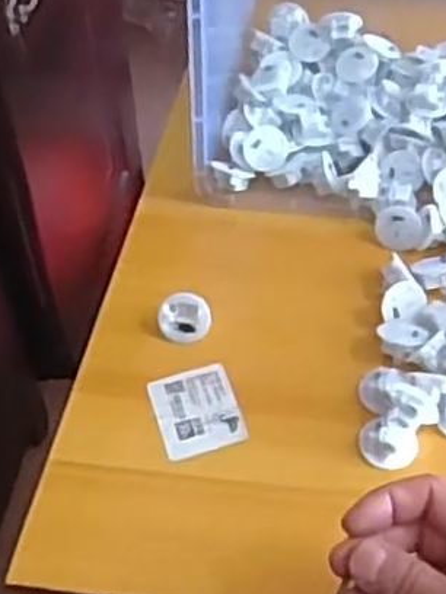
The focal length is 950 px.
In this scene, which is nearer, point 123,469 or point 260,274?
point 123,469

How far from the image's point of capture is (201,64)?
0.63 m

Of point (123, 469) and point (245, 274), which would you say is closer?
point (123, 469)

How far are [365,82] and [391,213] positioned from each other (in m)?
0.12

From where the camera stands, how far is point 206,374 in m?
0.60

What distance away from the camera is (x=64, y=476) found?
56.2 cm

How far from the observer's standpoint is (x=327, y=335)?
0.62 metres

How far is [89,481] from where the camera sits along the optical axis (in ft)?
1.84

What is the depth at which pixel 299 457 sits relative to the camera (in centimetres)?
56.6

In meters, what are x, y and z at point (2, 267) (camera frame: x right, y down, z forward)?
(-0.209, -0.030, 0.923)

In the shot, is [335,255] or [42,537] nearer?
[42,537]

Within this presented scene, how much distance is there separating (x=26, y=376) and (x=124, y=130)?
0.36m

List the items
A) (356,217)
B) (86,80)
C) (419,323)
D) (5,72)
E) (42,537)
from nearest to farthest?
(42,537)
(419,323)
(356,217)
(5,72)
(86,80)

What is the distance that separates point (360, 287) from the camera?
640 mm

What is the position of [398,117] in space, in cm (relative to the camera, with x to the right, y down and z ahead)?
(12.9, -13.3, 68.5)

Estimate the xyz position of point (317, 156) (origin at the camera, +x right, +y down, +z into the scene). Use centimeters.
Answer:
(6.9, -10.3, 68.7)

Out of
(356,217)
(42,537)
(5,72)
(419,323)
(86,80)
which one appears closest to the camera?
(42,537)

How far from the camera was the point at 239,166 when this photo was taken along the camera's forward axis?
2.244 ft

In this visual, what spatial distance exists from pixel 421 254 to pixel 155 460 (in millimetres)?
234

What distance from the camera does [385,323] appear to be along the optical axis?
60.0 centimetres

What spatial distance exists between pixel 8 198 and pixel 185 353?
0.34 meters

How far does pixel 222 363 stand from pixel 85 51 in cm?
53.7

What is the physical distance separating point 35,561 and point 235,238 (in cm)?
25.7
